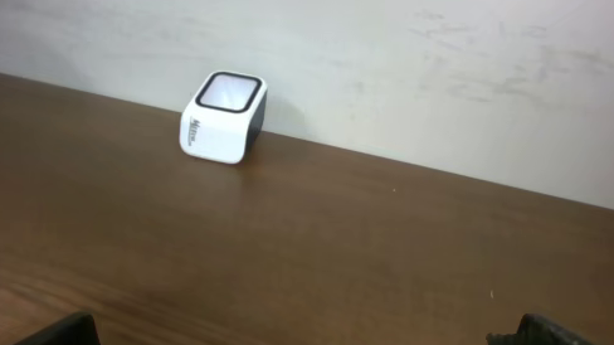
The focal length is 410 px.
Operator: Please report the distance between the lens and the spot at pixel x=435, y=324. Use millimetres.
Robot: Roughly 336 mm from the viewpoint.
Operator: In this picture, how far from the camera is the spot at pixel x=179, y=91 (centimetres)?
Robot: It's about 66.6 cm away.
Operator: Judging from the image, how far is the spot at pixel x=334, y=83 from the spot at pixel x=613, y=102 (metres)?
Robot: About 0.357 m apart.
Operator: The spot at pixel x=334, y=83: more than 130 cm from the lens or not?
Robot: No
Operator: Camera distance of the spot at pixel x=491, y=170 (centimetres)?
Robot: Maybe 59.5 cm.
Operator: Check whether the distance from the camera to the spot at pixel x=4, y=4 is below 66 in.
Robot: Yes
